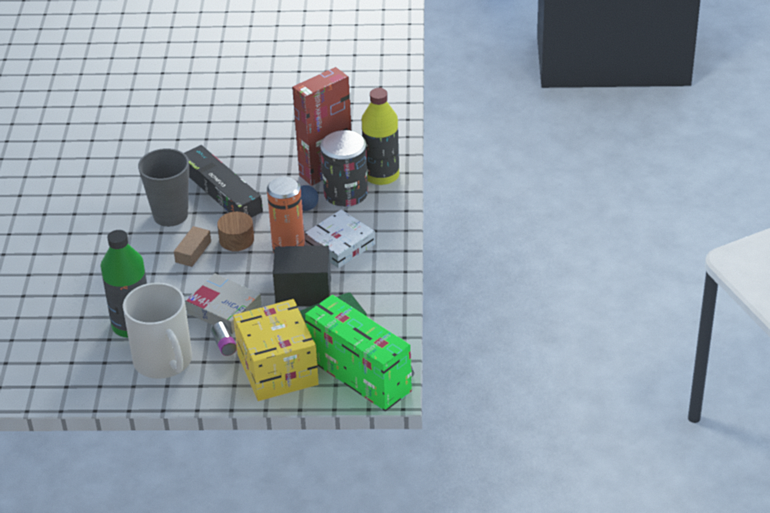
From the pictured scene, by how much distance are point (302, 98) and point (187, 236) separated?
0.292m

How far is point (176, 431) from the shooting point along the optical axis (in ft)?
12.335

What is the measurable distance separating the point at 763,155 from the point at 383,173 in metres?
1.795

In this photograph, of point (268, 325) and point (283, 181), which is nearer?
point (268, 325)

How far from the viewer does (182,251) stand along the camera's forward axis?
2777 mm

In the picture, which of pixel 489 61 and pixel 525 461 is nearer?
pixel 525 461

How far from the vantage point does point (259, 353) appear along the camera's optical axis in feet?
8.246

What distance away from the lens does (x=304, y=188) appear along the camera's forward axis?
2.861 metres

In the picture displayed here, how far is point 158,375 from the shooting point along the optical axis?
8.512 ft

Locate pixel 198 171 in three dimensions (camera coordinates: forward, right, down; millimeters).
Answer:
(2916, -313, -144)

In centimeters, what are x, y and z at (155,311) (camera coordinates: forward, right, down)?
(262.6, -34.8, 8.3)

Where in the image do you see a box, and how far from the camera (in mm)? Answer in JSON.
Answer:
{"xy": [221, 301], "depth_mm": 2682}

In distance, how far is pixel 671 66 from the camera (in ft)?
15.131

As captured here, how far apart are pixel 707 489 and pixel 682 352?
405 millimetres

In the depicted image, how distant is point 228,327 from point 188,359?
0.086m

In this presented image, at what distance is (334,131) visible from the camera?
2.896 meters

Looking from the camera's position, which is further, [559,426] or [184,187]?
[559,426]

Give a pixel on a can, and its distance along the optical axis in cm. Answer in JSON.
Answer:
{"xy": [285, 212], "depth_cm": 272.5}

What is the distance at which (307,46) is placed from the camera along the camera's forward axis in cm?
324.8
